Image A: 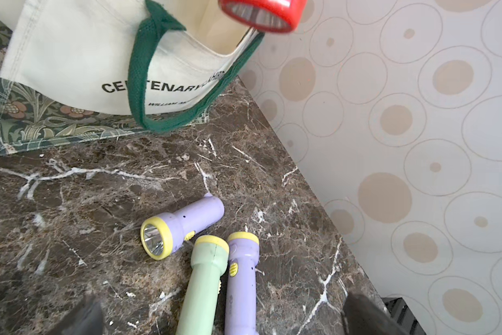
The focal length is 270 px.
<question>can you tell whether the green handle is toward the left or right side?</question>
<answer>left</answer>
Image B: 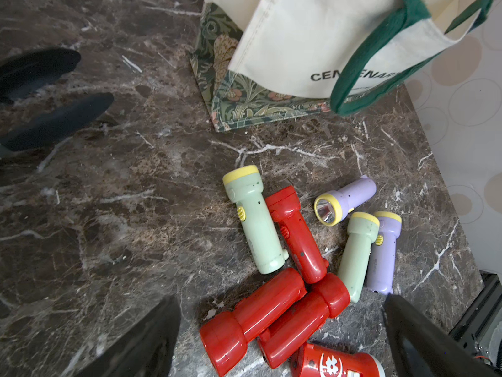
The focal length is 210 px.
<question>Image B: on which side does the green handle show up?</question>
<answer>right</answer>
